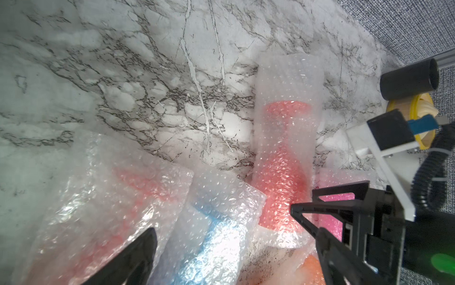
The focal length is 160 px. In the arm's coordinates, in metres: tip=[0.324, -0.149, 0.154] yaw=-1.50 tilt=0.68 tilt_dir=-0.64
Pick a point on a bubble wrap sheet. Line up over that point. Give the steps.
Bubble wrap sheet: pixel (288, 108)
Where the gripper would land: (192, 195)
Error right in the image ≈ 0.135 m
Error up in the image ≈ 0.105 m
Image right, in the arm's axes = (cos(yaw), sin(yaw)) = (cos(-1.50), sin(-1.50)) = (0.071, -0.997)
Image up, in the arm's axes = (-sin(yaw), cos(yaw)) = (0.997, 0.071)
Move = error right × image right + error up × image up = 0.135 × (0.071, -0.997) + 0.105 × (0.997, 0.071) = (0.114, -0.127) m
Target = tip + move = (0.324, -0.149) + (0.114, -0.127) = (0.438, -0.276) m
Length of the move = √(0.114² + (-0.127)²) = 0.171 m
Lined up to begin with (within 0.02 m)? 0.171 ≥ 0.02, so no
